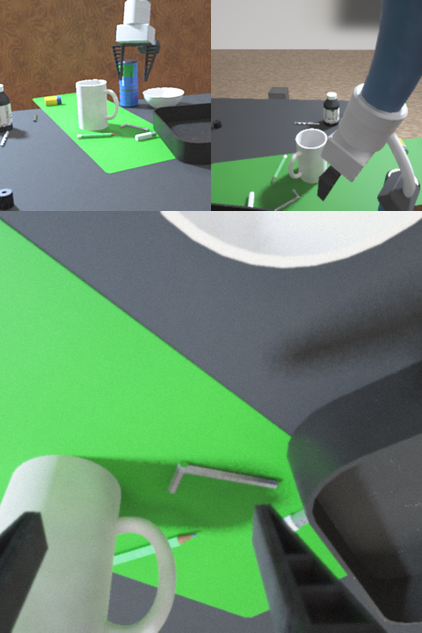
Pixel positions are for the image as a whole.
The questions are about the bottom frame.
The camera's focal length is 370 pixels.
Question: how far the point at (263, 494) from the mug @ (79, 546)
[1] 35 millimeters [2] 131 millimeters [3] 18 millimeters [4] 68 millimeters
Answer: [2]

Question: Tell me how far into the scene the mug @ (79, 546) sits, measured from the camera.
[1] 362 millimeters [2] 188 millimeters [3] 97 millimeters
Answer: [2]

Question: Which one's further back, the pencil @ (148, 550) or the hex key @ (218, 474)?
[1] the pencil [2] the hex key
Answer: [1]

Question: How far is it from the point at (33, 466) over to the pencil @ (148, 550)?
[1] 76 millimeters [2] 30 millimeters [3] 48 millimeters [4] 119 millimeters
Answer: [4]

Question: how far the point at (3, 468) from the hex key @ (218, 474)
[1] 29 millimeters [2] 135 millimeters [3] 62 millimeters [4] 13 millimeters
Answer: [2]

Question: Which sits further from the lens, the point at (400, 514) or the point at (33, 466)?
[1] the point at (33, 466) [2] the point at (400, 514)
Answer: [2]

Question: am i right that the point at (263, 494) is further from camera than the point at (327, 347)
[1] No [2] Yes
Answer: [2]

